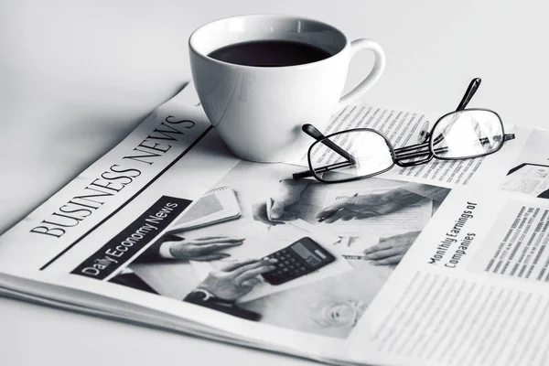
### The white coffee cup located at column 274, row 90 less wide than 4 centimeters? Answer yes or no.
No

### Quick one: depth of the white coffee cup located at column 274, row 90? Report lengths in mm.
Approximately 728 millimeters

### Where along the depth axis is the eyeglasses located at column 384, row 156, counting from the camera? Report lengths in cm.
Approximately 75.3 centimeters

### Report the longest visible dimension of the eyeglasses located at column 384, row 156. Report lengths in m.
Approximately 0.131 meters

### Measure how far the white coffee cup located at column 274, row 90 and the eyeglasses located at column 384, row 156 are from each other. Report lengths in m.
Approximately 0.080 meters

